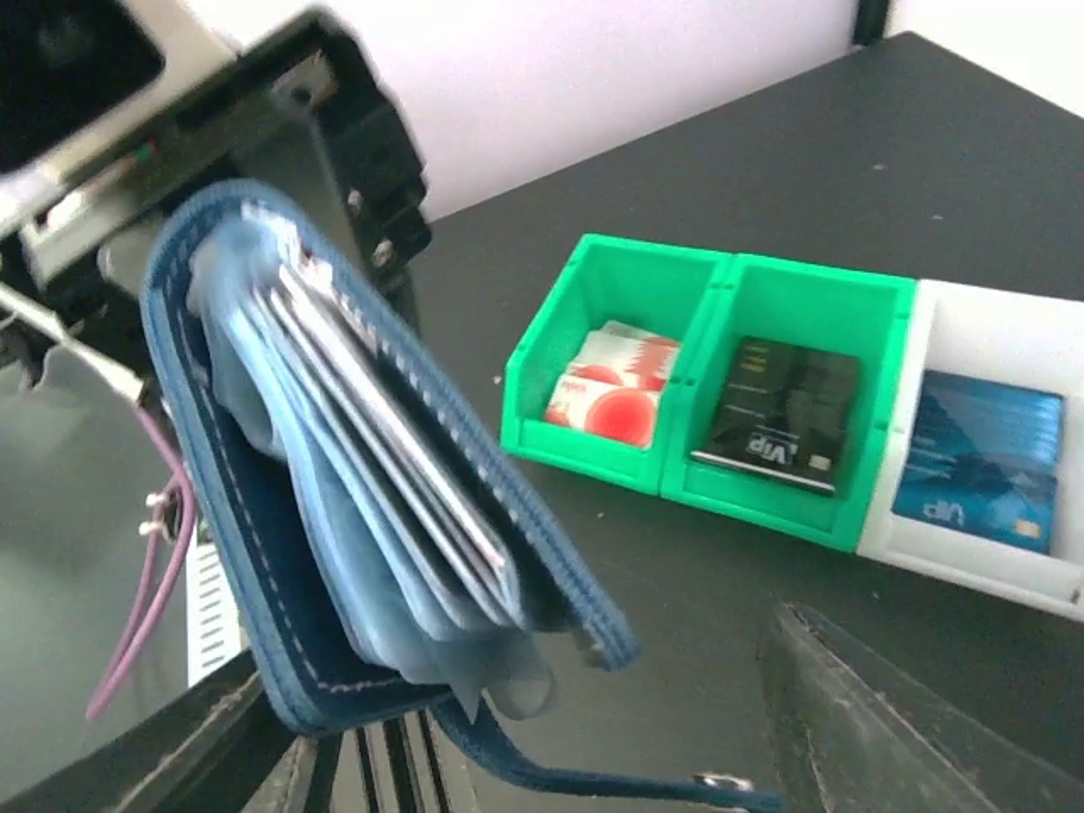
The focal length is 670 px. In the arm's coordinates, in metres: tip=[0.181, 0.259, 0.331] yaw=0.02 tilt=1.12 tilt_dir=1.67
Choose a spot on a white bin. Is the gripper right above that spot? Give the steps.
White bin: pixel (1000, 559)
Where the gripper would land: (554, 639)
Offset right in the image: about 0.195 m
Offset up in the image: about 0.121 m
Image right, in the arm's axes = (cos(yaw), sin(yaw)) = (cos(0.02), sin(0.02)) = (1.000, 0.020)
Image up, in the arm's axes = (-sin(yaw), cos(yaw)) = (-0.020, 1.000)
Move = offset right * image right + offset up * image up = 0.195 * (1.000, 0.020) + 0.121 * (-0.020, 1.000) = (0.193, 0.125) m
New position = tip + move = (0.181, 0.259) + (0.193, 0.125) = (0.374, 0.384) m
Distance to move = sqrt(0.193^2 + 0.125^2) = 0.230 m
Lined up (within 0.02 m)? 0.230 >= 0.02, so no
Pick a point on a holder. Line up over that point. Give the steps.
Holder: pixel (339, 492)
Where the gripper would land: (554, 639)
Offset right in the image: about -0.019 m
Offset up in the image: about 0.005 m
Image right, in the arm's axes = (cos(yaw), sin(yaw)) = (cos(0.02), sin(0.02)) = (1.000, 0.020)
Image up, in the arm's axes = (-sin(yaw), cos(yaw)) = (-0.020, 1.000)
Move = offset right * image right + offset up * image up = -0.019 * (1.000, 0.020) + 0.005 * (-0.020, 1.000) = (-0.019, 0.005) m
New position = tip + move = (0.181, 0.259) + (-0.019, 0.005) = (0.162, 0.264) m
Distance to move = sqrt((-0.019)^2 + 0.005^2) = 0.01965 m
Lined up before moving (within 0.02 m)? 0.01965 < 0.02, so yes
